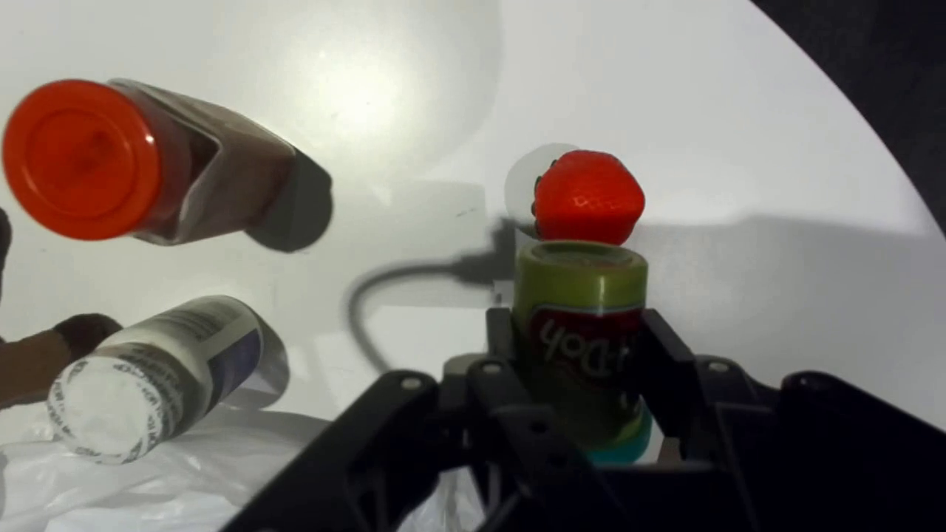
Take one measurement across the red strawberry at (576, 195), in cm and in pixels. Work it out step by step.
Real size ≈ 4.4 cm
Edges: (535, 193), (644, 200)
Size in pixels = √((644 - 535)² + (200 - 193)²) = 109 px
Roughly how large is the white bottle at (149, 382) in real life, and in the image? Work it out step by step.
Real size ≈ 9.1 cm
Edges: (58, 436), (259, 318)
Size in pixels = √((259 - 58)² + (436 - 318)²) = 233 px
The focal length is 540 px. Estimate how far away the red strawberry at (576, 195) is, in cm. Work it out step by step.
Depth = focal length · real size / size in pixels = 540 · 4.4 / 109 = 21.8 cm
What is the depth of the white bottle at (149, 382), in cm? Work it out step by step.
Depth = focal length · real size / size in pixels = 540 · 9.1 / 233 = 21.1 cm
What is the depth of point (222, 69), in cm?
24.9
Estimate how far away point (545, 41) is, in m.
0.246
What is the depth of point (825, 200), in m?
0.258
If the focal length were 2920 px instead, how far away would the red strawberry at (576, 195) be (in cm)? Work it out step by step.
Depth = focal length · real size / size in pixels = 2920 · 4.4 / 109 = 117.9 cm
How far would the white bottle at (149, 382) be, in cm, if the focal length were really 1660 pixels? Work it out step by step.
Depth = focal length · real size / size in pixels = 1660 · 9.1 / 233 = 64.8 cm
